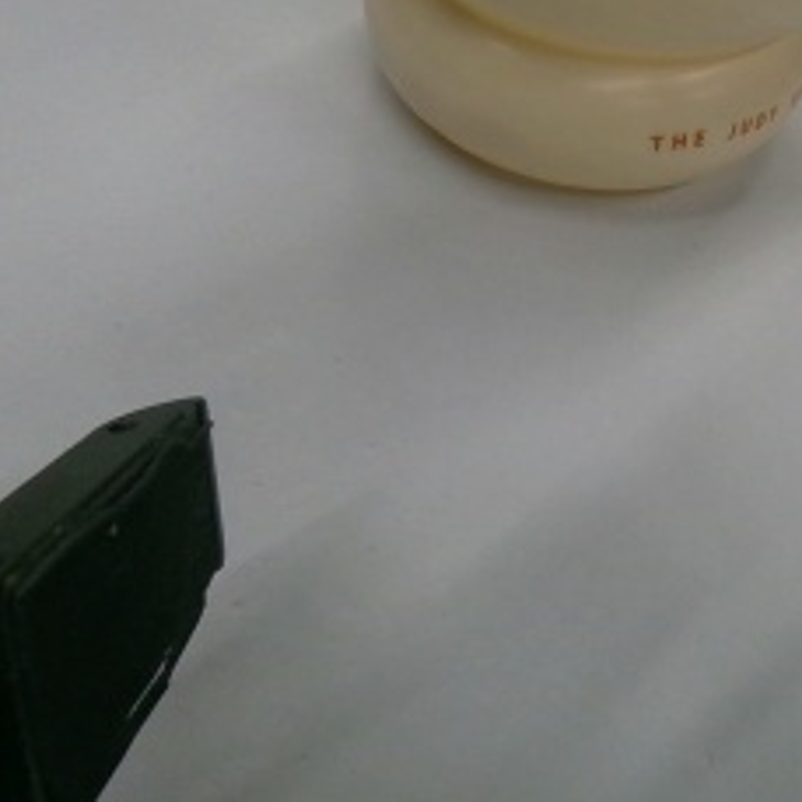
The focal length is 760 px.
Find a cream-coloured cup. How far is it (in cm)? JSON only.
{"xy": [583, 120], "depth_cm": 14.6}
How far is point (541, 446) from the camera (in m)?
0.14
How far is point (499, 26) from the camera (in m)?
0.14
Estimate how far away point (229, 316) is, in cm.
14.5
